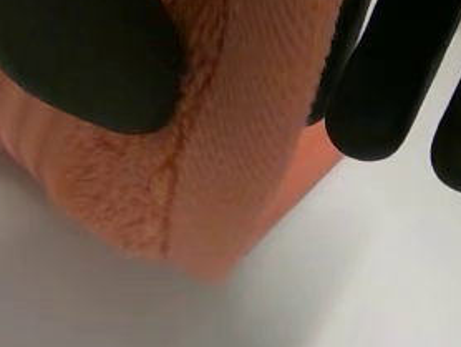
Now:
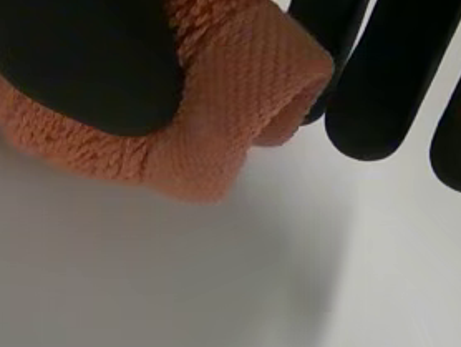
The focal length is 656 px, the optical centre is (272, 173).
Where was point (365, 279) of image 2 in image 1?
out of view
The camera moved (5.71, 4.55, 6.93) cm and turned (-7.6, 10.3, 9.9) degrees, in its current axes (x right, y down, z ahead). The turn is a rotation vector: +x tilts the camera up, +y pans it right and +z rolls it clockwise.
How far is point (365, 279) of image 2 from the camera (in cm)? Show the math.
In image 1: out of view, so can't triangulate
Estimated depth ≈ 21.3 cm
